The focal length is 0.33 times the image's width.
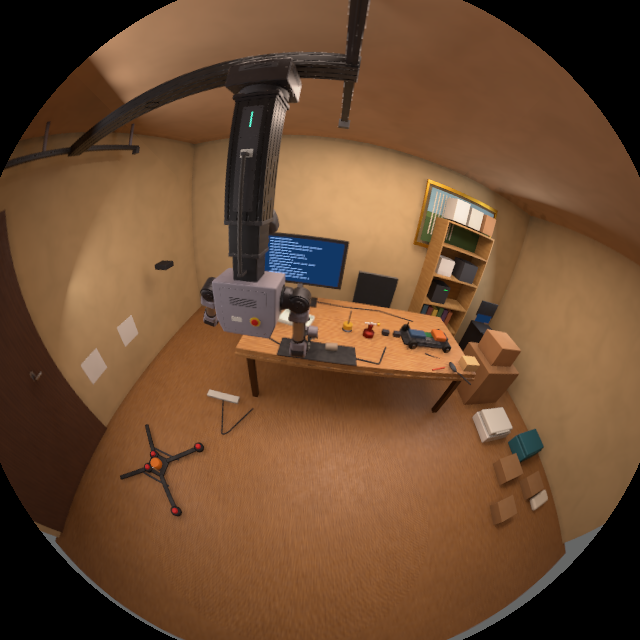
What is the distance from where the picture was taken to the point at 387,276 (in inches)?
107.28

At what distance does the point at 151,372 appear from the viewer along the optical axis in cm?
196.3

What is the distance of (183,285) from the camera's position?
267.8 cm

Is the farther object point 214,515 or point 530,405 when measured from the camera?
point 530,405

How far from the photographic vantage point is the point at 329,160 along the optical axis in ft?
6.72

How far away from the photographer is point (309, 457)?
1572mm

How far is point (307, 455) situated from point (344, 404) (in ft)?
2.31

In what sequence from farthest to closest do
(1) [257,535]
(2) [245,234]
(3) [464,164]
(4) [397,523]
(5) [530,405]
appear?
(5) [530,405], (3) [464,164], (4) [397,523], (1) [257,535], (2) [245,234]

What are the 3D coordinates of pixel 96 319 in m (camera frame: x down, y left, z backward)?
(-0.005, 2.097, -1.179)

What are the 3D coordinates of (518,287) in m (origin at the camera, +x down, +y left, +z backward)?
(-0.542, -3.307, -2.384)

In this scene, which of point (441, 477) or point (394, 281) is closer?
point (441, 477)

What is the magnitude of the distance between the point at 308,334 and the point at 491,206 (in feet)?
10.41

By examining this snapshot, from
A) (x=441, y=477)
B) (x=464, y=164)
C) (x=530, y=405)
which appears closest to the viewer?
(x=441, y=477)

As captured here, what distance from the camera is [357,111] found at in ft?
3.48

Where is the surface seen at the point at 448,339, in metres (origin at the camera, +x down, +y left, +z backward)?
(0.218, -1.437, -2.056)

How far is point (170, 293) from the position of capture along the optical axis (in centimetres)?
239.1

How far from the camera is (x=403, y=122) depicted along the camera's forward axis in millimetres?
1070

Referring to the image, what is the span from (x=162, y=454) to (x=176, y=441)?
0.666 feet

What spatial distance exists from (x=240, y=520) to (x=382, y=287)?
3.03m

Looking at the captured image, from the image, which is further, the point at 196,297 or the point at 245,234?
the point at 196,297

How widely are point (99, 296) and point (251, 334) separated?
1802mm

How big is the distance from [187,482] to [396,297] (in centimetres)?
336.0

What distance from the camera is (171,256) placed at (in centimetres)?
225.5
